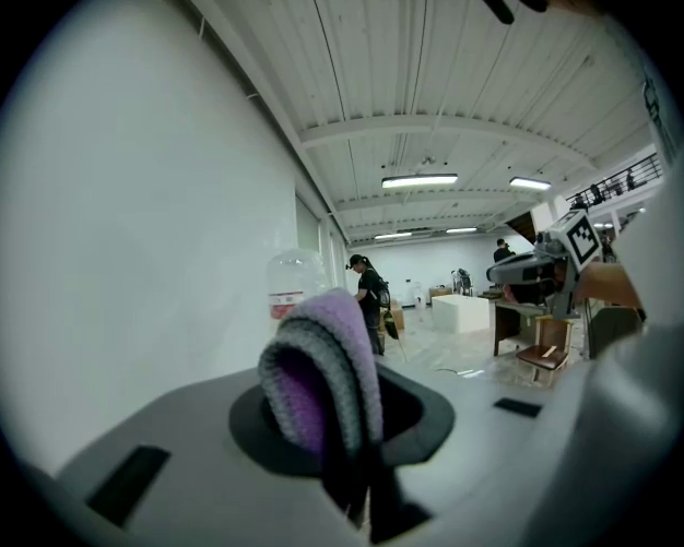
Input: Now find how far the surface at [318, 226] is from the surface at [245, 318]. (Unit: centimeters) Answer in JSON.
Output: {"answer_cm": 273.2}
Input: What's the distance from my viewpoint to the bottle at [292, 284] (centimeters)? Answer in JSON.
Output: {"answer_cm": 59.8}
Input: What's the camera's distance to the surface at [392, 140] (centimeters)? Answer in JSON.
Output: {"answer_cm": 168.4}
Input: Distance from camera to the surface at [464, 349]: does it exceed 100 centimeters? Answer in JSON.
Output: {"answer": true}
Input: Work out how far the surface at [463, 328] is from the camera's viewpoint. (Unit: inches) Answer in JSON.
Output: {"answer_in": 102.3}
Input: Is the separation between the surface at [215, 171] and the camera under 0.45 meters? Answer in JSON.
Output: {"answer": false}
